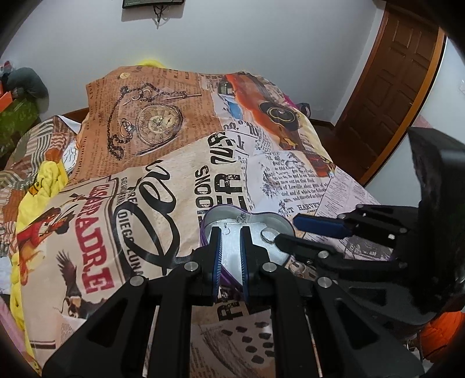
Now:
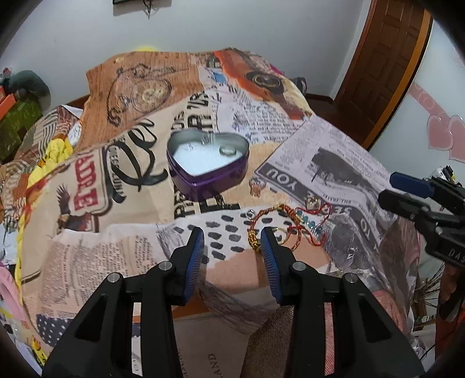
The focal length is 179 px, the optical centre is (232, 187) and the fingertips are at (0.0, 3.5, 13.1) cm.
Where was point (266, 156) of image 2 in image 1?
[303, 232]
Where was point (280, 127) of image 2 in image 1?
[310, 189]
